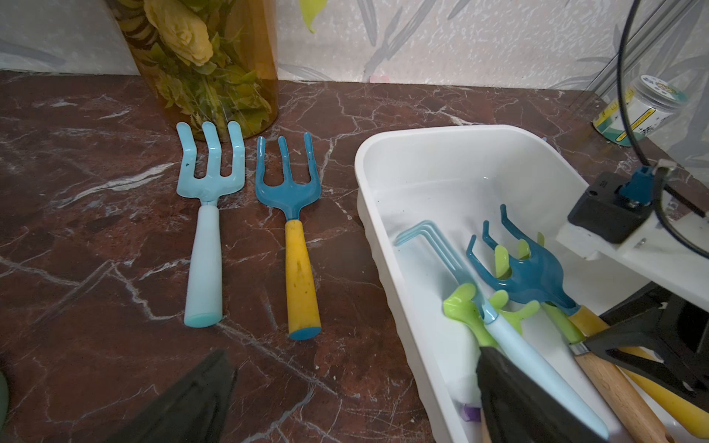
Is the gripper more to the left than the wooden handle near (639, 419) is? yes
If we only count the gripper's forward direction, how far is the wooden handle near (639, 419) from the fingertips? 4.8 cm
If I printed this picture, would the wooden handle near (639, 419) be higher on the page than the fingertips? no
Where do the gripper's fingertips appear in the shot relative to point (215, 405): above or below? above
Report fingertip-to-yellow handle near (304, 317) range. 10.7 cm
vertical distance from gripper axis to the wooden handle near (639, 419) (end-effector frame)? 13.7 cm down
